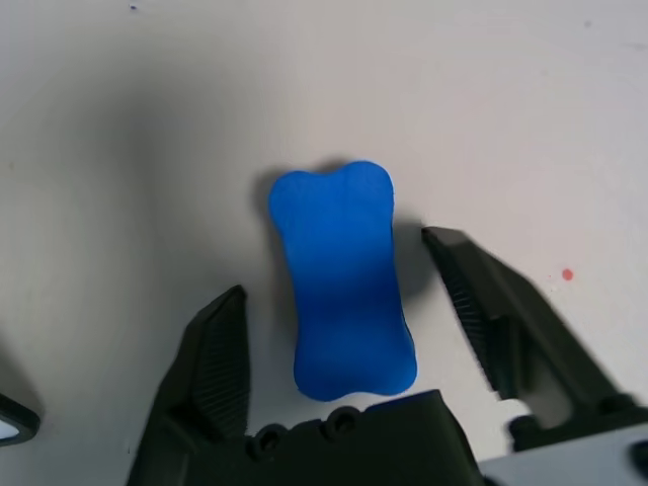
Q: Please report the distance between the lens and the eraser @ (343, 295).
A: 126mm
Q: I want to know how far the point at (563, 70) is from the camera.
A: 137mm
Q: For this image, is the point at (67, 72) less than 60mm away from the camera? Answer yes or no.
A: no
Q: Can you tell me whether the point at (527, 174) or the point at (240, 452) is closer to the camera?
A: the point at (240, 452)
